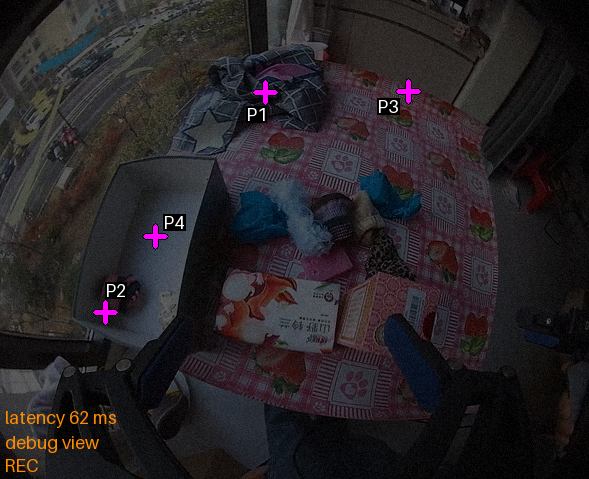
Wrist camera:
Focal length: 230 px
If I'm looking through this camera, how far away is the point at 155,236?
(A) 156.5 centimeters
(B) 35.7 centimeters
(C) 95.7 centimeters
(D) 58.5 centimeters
B
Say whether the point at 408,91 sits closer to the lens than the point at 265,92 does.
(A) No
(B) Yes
A
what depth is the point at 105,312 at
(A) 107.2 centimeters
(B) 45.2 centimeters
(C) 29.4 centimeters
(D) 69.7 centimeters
C
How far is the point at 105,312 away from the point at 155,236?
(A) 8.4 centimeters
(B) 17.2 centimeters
B
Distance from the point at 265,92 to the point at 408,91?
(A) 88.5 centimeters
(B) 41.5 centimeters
B
